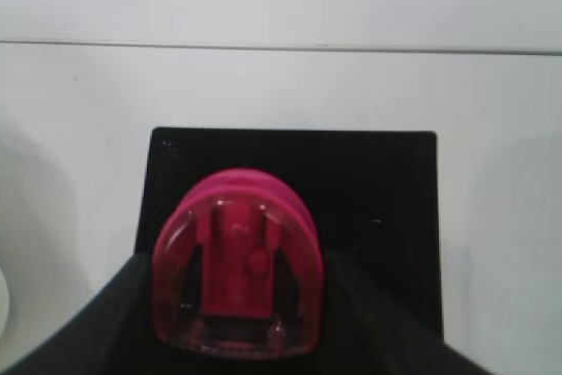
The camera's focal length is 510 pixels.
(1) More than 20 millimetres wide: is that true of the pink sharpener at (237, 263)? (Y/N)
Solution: Y
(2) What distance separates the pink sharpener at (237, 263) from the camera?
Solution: 0.107 metres
